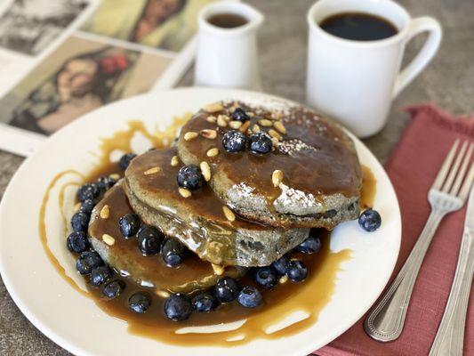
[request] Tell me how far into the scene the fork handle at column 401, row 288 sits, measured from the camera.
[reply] Roughly 0.561 meters.
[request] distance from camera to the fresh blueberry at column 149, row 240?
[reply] Roughly 0.532 meters.
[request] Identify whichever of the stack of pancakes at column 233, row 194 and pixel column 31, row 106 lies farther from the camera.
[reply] Pixel column 31, row 106.
